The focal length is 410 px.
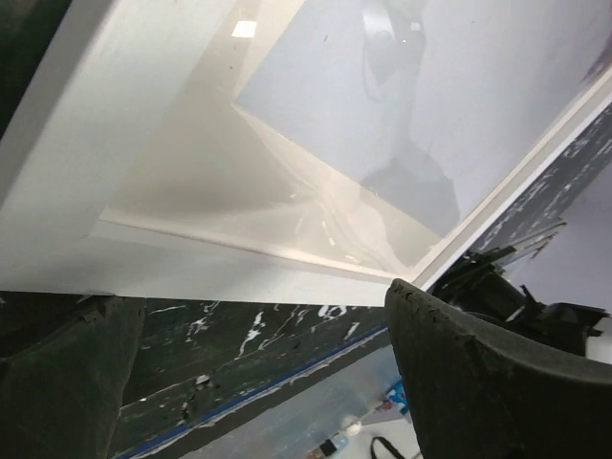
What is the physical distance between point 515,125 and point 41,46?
0.903ft

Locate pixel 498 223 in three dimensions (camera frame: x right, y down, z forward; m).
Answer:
(0.196, -0.006, 0.441)

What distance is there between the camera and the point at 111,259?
11.5cm

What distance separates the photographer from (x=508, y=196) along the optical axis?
1.119ft

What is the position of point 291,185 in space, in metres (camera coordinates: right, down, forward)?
(-0.006, -0.017, 0.161)

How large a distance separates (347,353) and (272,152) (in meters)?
0.31

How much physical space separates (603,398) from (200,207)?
113 millimetres

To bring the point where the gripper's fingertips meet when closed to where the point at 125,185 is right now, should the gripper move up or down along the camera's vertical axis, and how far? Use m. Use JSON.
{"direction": "up", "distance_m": 0.031}

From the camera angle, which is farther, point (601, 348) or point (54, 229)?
point (601, 348)

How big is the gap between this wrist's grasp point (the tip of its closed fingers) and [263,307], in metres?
0.08

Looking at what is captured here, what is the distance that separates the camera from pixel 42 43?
0.256ft

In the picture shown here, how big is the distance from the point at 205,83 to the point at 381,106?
0.08 m

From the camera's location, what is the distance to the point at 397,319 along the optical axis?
13.7 centimetres

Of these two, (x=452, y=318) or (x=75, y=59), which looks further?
(x=452, y=318)

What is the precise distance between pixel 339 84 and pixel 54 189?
0.10 m

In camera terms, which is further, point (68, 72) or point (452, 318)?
point (452, 318)

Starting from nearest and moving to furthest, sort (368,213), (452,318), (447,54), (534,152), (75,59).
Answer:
(75,59) < (452,318) < (447,54) < (368,213) < (534,152)

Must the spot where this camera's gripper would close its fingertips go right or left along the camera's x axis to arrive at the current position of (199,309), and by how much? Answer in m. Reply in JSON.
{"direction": "left", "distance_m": 0.032}

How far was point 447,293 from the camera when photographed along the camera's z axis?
0.49 metres

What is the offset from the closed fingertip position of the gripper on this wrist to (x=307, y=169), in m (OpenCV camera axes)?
(0.016, -0.042, 0.013)

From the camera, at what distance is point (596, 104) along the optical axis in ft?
1.08

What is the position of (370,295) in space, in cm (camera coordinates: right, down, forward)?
(4.4, 4.6, 29.2)

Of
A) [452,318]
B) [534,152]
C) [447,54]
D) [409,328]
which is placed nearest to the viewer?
[452,318]

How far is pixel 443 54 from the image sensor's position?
16.9 centimetres

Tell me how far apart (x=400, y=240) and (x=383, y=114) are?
0.12m

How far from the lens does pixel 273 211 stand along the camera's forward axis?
0.17m

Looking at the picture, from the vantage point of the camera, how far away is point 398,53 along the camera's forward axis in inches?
5.92
